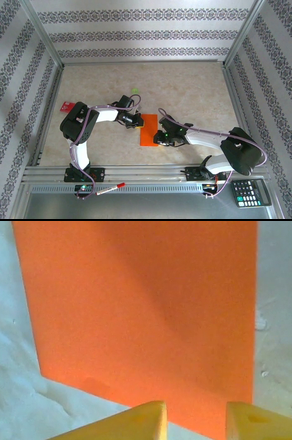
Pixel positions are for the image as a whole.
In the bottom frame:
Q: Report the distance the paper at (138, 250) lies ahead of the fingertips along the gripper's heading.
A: 27 millimetres or so.
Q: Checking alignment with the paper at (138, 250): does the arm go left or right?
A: Left, I think.
